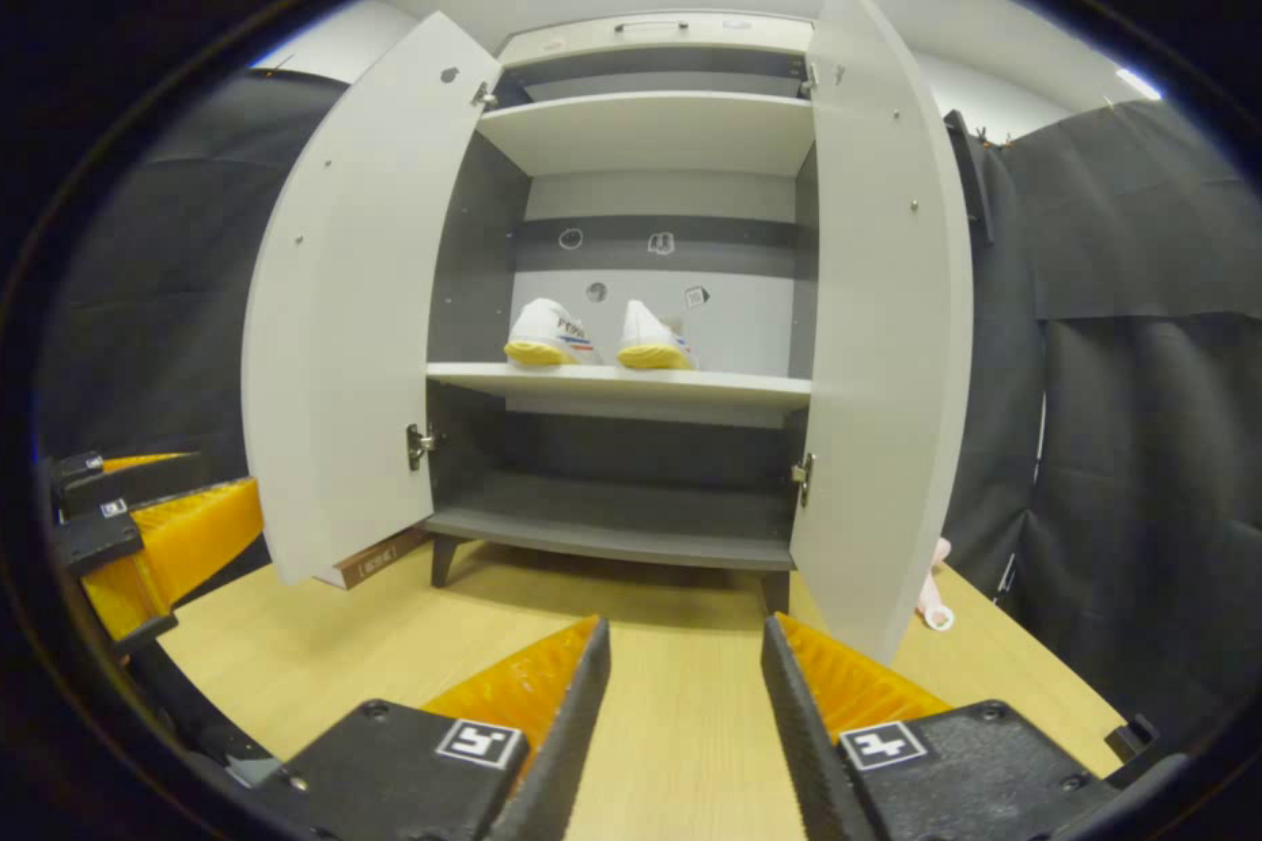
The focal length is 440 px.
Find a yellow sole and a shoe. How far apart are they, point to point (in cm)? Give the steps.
Yellow sole: at (645, 358), depth ≈ 37.4 cm
Shoe: at (549, 340), depth ≈ 37.1 cm
Gap across the image ≈ 9.1 cm
Depth gap = 37.4 − 37.1 = 0.3 cm
Straight-line distance = √(gap across the image² + depth gap²) = √(9.1² + 0.3²) = 9.1 cm
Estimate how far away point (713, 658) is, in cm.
39.9
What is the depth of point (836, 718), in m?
0.079
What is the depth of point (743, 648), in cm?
41.7
